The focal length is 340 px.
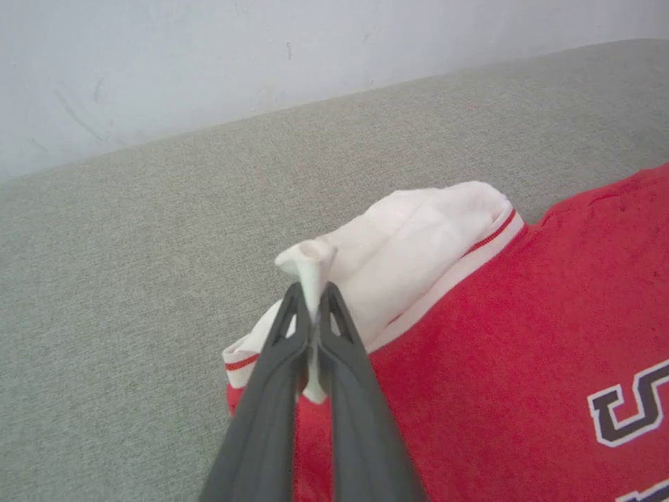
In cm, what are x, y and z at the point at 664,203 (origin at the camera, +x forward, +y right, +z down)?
(22.6, 22.1, -3.2)

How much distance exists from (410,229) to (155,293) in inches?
5.79

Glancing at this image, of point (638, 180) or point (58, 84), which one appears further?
point (58, 84)

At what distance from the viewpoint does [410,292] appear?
0.145 metres

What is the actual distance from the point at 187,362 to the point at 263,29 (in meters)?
0.404

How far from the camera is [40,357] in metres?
0.171

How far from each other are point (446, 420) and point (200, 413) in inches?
4.42

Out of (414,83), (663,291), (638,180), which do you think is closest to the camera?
(663,291)

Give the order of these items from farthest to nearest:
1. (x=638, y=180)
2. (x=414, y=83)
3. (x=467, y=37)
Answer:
(x=467, y=37) → (x=414, y=83) → (x=638, y=180)

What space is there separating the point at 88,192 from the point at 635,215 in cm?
38.7

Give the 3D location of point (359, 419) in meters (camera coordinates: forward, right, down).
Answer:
(0.062, 0.005, 0.031)

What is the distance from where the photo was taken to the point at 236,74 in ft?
1.439

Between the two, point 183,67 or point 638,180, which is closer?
point 638,180

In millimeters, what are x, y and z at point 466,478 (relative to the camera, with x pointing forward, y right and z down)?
(135, 54, 94)

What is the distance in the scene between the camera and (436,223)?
14.7cm

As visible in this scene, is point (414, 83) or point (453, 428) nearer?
point (453, 428)

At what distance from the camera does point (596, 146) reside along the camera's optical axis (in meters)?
0.274

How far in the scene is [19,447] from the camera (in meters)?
0.144

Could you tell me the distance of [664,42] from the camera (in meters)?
0.435

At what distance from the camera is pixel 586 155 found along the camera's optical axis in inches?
10.48

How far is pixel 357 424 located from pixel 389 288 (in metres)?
0.081

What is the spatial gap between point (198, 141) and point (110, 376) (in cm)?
20.4

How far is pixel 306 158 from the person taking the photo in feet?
0.888
